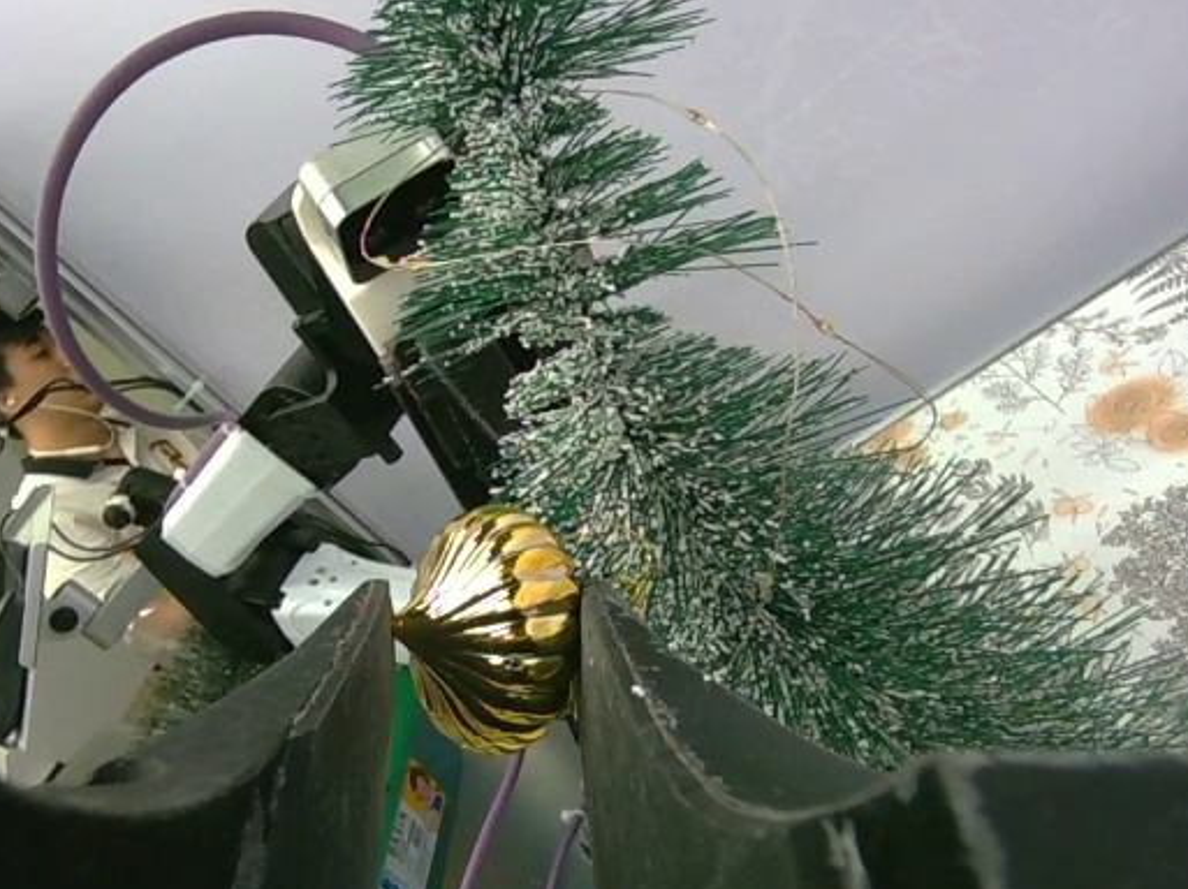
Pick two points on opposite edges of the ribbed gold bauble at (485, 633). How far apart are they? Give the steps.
Real size ≈ 3.8 cm
Endpoints: (482, 751), (490, 505)
Size in the image = √((490 - 482)² + (751 - 505)²) = 246 px
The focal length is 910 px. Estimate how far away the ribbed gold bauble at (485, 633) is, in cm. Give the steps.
Depth = focal length · real size / size in the image = 910 · 3.8 / 246 = 14.1 cm
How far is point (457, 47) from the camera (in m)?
0.18
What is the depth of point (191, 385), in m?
0.81
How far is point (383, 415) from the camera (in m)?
0.41
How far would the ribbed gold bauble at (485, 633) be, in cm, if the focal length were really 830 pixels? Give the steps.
Depth = focal length · real size / size in the image = 830 · 3.8 / 246 = 12.8 cm
